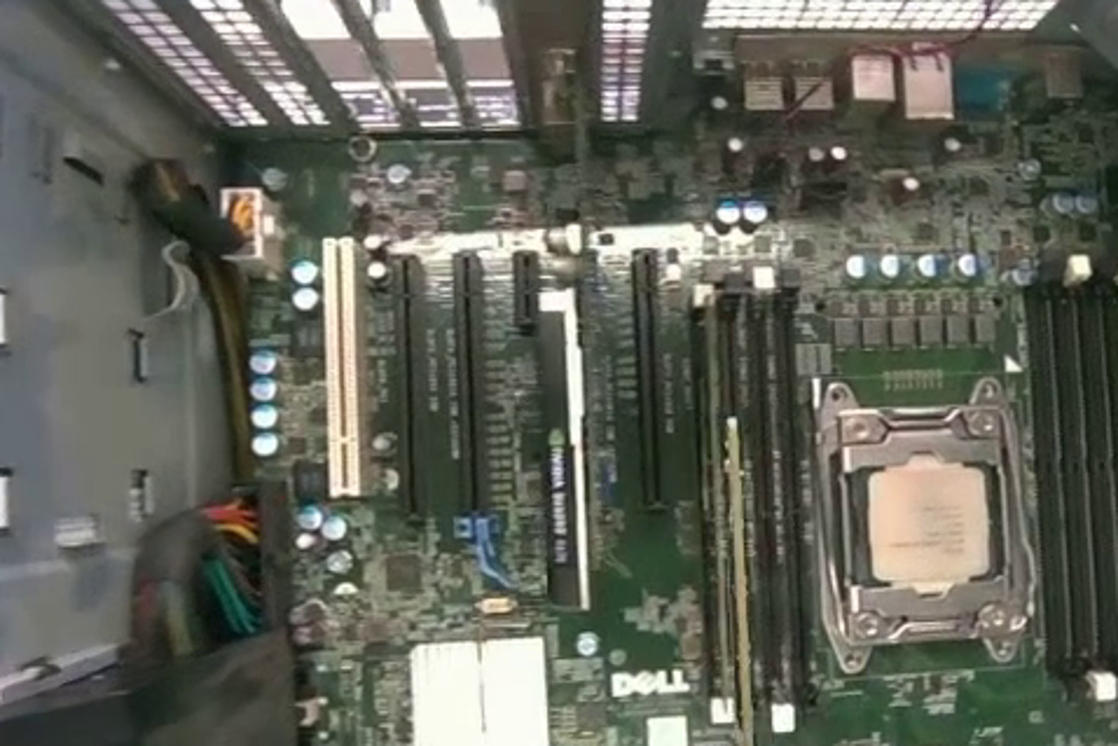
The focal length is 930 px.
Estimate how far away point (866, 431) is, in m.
0.33
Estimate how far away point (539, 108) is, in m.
0.30
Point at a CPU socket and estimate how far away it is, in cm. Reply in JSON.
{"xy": [922, 529], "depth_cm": 32.7}
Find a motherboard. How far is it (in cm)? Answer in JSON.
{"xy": [684, 478], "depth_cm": 32.7}
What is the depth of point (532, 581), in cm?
32.0
